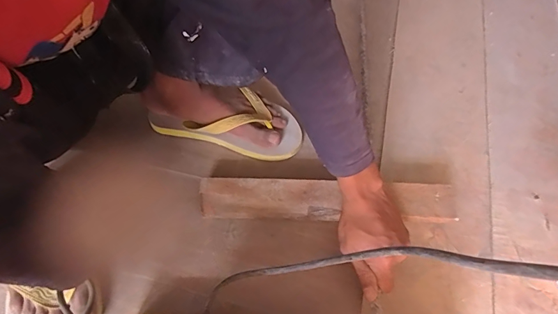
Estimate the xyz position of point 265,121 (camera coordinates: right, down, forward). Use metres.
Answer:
(-0.020, -0.052, 0.536)

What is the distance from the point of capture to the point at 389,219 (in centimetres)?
41.3

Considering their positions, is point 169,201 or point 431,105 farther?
point 431,105

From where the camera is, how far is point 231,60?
43.0 centimetres

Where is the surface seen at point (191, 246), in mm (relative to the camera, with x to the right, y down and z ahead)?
(-116, 117, 484)

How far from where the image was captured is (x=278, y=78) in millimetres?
385

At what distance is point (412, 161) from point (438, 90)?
5.91 inches

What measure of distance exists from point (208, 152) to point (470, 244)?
379mm

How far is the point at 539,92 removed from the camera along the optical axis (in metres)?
0.599

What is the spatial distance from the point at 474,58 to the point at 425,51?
8.4 cm

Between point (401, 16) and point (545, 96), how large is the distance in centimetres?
28.6

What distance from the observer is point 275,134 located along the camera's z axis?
1.751ft

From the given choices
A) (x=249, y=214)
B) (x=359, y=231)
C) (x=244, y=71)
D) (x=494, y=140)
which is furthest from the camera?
(x=494, y=140)

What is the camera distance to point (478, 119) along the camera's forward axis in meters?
0.568

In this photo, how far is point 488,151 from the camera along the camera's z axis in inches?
21.15

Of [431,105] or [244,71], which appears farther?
[431,105]

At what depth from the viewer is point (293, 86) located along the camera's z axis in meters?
0.375

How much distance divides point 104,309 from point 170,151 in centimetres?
23.0

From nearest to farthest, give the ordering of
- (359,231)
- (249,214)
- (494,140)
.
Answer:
(359,231) → (249,214) → (494,140)

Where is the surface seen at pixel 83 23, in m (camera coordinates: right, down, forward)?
(-0.145, -0.098, 0.272)

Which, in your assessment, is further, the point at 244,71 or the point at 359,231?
the point at 244,71

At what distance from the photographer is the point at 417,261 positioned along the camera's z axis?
0.459m

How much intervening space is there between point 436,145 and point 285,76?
28.5cm
